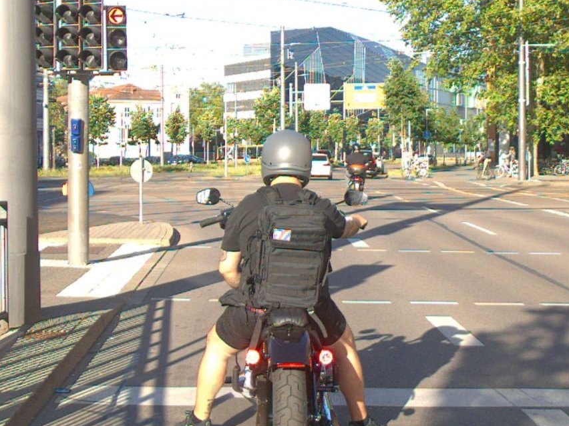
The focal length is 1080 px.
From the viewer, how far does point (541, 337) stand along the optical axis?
9224mm

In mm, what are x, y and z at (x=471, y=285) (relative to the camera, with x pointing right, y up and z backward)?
(2184, -801, -12700)

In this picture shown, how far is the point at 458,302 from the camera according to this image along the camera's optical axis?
1121 cm

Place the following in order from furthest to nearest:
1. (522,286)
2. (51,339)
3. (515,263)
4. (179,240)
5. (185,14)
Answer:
(185,14) → (179,240) → (515,263) → (522,286) → (51,339)

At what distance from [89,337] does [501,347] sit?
3250 mm

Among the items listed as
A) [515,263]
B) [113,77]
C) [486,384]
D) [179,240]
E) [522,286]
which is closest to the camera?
[486,384]

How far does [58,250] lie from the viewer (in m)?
15.8

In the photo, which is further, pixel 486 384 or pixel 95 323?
pixel 95 323

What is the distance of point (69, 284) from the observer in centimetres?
1205

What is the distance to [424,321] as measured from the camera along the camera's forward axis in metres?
9.90

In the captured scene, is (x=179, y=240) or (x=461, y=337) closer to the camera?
(x=461, y=337)

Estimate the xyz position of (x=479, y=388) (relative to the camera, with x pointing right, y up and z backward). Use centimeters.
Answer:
(128, -110, -718)

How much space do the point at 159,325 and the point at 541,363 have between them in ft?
11.0

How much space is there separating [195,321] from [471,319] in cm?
254

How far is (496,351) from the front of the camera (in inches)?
334

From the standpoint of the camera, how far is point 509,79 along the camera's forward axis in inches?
2589

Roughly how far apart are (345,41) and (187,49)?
256 inches

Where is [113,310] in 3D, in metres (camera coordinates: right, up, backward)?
(-1.54, -0.83, -9.76)

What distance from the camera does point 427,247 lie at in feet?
57.8

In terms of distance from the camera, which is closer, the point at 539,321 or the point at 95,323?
the point at 95,323

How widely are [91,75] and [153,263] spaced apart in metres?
2.53

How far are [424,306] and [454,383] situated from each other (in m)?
3.53

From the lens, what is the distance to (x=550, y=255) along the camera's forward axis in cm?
1658
